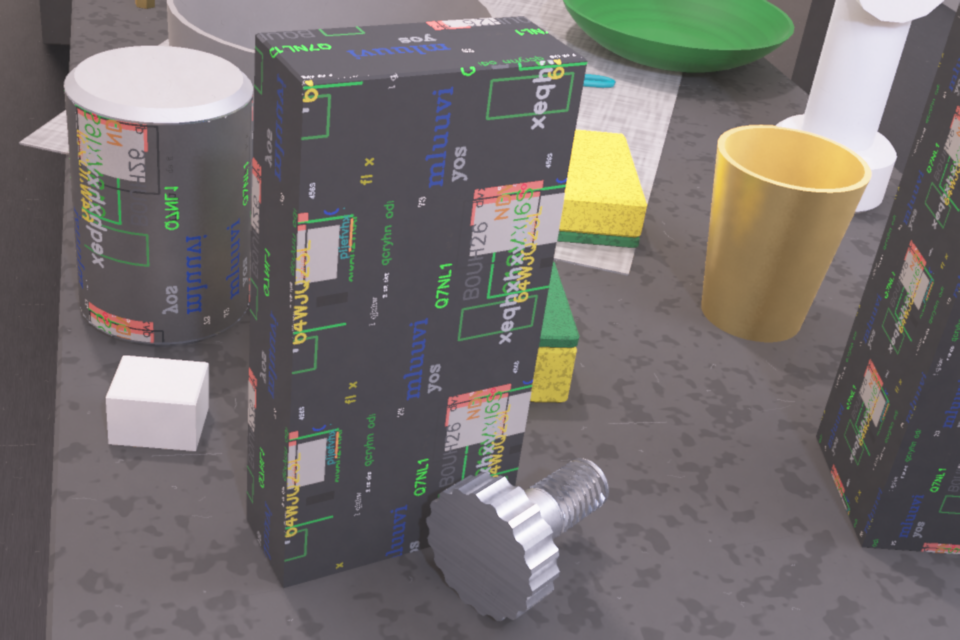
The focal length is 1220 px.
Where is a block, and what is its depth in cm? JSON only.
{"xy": [157, 403], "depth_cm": 45.7}
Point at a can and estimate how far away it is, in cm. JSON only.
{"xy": [161, 192], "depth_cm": 48.2}
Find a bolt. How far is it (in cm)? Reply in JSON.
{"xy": [509, 535], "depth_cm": 39.0}
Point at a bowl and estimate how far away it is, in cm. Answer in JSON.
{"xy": [684, 29], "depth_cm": 95.5}
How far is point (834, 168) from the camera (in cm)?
58.2
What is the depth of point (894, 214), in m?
0.462
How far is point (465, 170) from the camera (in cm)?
35.8
